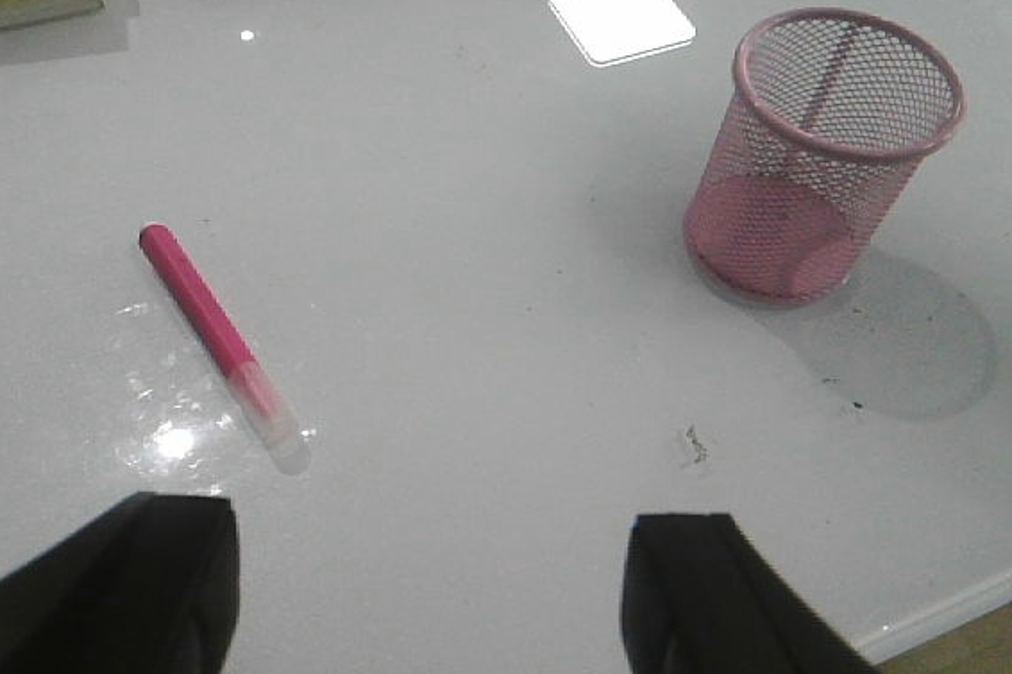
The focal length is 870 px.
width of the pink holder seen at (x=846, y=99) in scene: 3.1in
